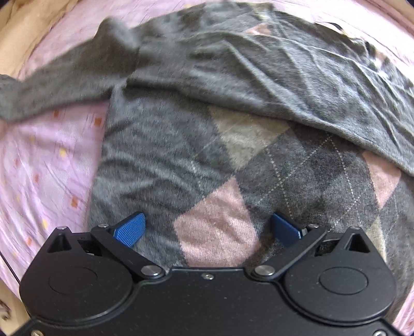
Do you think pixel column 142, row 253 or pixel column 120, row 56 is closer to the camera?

pixel column 142, row 253

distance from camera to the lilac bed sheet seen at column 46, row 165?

17.0 cm

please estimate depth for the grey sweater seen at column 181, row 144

15.3 cm

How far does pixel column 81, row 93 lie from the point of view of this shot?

17.6 cm

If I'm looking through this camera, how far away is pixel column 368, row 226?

12.4 cm

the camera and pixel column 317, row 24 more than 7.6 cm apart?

yes

